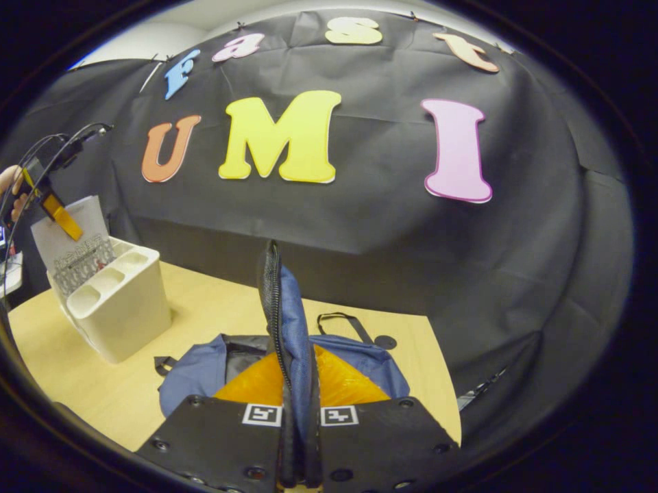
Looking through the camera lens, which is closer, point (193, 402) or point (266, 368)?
point (193, 402)

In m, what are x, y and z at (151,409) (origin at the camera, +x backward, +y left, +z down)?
(-0.166, 0.266, 0.283)

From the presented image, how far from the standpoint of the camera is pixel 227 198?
1.964 feet

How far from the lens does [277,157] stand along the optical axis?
546 millimetres

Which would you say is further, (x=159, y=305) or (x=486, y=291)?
(x=486, y=291)

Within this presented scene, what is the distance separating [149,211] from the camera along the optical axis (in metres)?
0.680

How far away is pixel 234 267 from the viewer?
64.2 cm

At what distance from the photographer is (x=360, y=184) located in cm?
51.5

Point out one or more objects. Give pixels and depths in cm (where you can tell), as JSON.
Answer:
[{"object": "schoolbag", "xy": [208, 370], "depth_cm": 26.1}, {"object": "bookshelf", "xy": [122, 308], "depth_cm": 24.4}, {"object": "wooden table", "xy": [84, 362]}, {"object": "book", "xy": [68, 244]}]

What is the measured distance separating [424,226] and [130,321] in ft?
2.179

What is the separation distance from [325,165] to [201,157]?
1.360ft

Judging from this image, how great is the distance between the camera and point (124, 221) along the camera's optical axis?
738 millimetres

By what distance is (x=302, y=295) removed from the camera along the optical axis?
2.075ft

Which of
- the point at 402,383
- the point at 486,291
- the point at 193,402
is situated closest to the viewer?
the point at 193,402

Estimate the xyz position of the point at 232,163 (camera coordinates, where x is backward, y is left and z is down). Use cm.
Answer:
(-57.6, 27.2, -28.5)

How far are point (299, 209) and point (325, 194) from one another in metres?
0.079

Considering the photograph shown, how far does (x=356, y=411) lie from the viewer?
59 mm

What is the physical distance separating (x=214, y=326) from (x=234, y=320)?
56 millimetres
